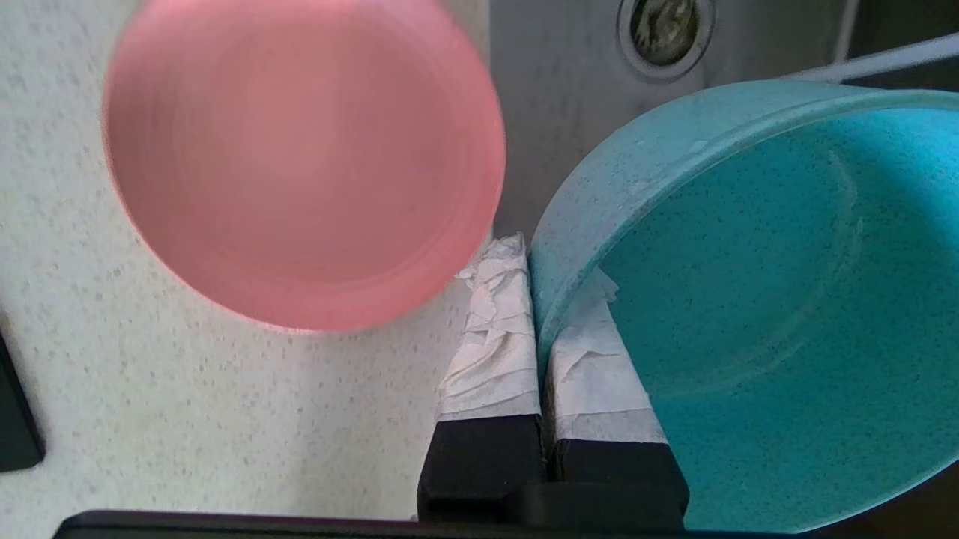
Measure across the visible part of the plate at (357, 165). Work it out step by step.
Physical size ≈ 20.1 cm
Edge pixels: (109, 165), (505, 165)
Size in the image = 505 - 109 = 396 px
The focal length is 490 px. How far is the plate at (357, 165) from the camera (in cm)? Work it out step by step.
Depth = focal length × physical size / size in the image = 490 × 20.1 / 396 = 24.9 cm
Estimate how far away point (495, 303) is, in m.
0.105
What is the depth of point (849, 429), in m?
0.156
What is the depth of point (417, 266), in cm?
30.0
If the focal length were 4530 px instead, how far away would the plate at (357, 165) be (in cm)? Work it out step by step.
Depth = focal length × physical size / size in the image = 4530 × 20.1 / 396 = 229.9 cm
